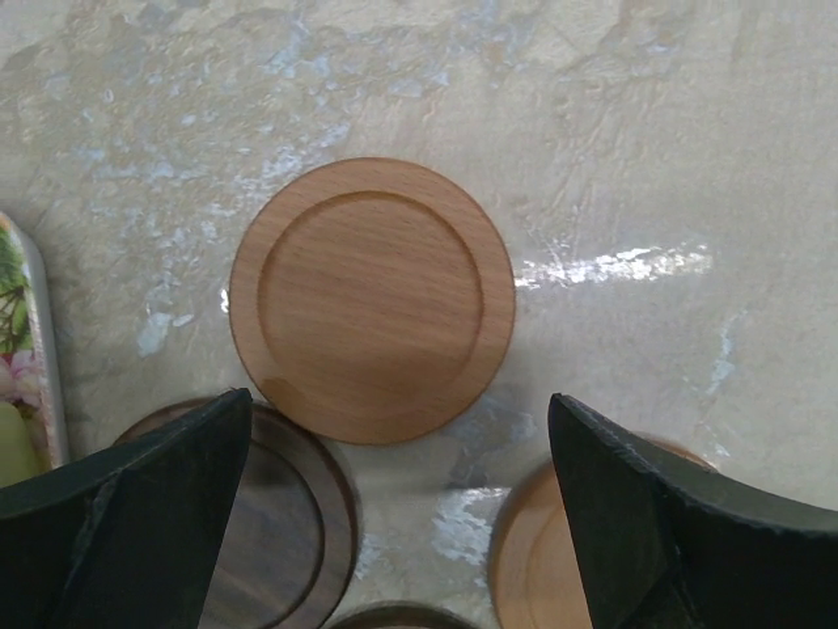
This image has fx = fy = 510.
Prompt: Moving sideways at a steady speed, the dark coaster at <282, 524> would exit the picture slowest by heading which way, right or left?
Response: right

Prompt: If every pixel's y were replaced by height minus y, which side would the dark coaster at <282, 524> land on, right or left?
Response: left

